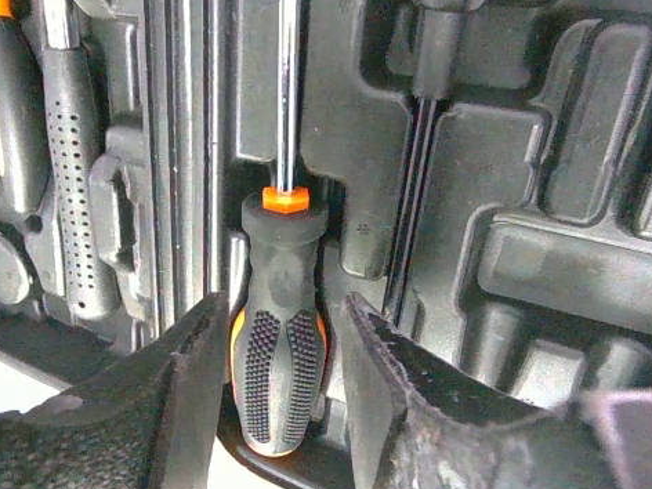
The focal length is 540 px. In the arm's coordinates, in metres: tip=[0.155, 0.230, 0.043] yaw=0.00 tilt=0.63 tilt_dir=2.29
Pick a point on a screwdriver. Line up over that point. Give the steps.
Screwdriver: pixel (276, 361)
Where the gripper would land: (302, 283)
Error right in the image ≈ -0.007 m
Error up in the image ≈ -0.027 m
Image right, in the arm's axes = (cos(yaw), sin(yaw)) = (cos(0.00), sin(0.00)) = (1.000, 0.000)
Image up, in the arm's axes = (-sin(yaw), cos(yaw)) = (0.000, 1.000)
Move = error right × image right + error up × image up = -0.007 × (1.000, 0.000) + (-0.027) × (0.000, 1.000) = (-0.007, -0.027) m
Goal = tip + move = (0.155, 0.230) + (-0.007, -0.027) = (0.148, 0.203) m
Distance to move = √((-0.007)² + (-0.027)²) = 0.028 m
Lined up already (within 0.02 m)? 0.028 ≥ 0.02, so no
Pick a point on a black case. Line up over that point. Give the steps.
Black case: pixel (557, 259)
Where the gripper would land: (302, 283)
Error right in the image ≈ 0.065 m
Error up in the image ≈ 0.017 m
Image right, in the arm's axes = (cos(yaw), sin(yaw)) = (cos(0.00), sin(0.00)) = (1.000, 0.000)
Image up, in the arm's axes = (-sin(yaw), cos(yaw)) = (0.000, 1.000)
Move = error right × image right + error up × image up = 0.065 × (1.000, 0.000) + 0.017 × (0.000, 1.000) = (0.065, 0.017) m
Goal = tip + move = (0.155, 0.230) + (0.065, 0.017) = (0.220, 0.247) m
Distance to move = √(0.065² + 0.017²) = 0.067 m
Lined up already (within 0.02 m)? 0.067 ≥ 0.02, so no
